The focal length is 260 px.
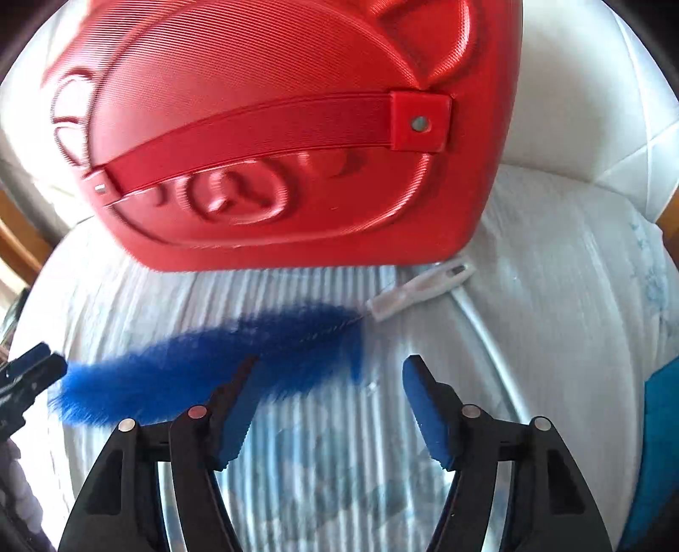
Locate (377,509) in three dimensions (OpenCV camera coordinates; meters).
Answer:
(0.019, 0.100, 0.084)

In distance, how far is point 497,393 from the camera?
0.354 ft

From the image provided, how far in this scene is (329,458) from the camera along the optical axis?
10.1 cm

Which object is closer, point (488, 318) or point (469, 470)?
point (469, 470)

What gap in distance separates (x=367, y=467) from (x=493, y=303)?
112 millimetres

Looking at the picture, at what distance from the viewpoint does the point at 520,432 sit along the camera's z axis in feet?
0.196

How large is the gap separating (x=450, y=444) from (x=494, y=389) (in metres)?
0.068

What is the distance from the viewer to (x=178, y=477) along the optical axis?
1.73 inches

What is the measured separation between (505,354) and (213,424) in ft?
0.458

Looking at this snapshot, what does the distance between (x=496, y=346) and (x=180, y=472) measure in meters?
0.147

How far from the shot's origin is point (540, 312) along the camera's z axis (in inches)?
4.97

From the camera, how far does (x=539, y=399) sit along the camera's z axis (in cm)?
9.9

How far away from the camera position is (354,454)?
10.1cm

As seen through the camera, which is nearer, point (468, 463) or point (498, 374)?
point (468, 463)

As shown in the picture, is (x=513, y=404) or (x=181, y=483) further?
(x=513, y=404)

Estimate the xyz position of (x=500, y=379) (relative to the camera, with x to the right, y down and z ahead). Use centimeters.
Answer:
(8.8, 5.0, 11.1)

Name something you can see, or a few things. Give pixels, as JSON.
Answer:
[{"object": "strap", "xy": [275, 127]}, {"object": "clear plastic handle", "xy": [417, 291]}]

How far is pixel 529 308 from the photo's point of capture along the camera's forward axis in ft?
0.423
